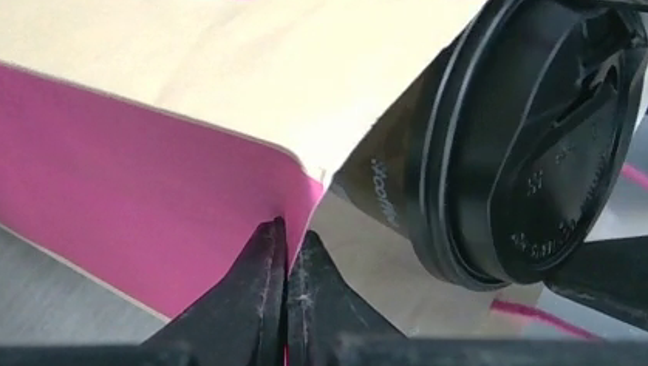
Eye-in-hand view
Straight-line distance, the point at 23,45 to the point at 354,102 in millimeters? Answer in a sentence.
=> I get 102 millimetres.
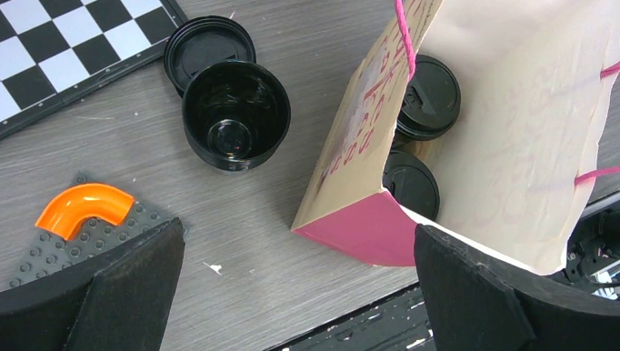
Straight-line distance, the point at 75,291 to the point at 191,175 in millimeters? Answer in a sentence.
=> I get 359 millimetres.
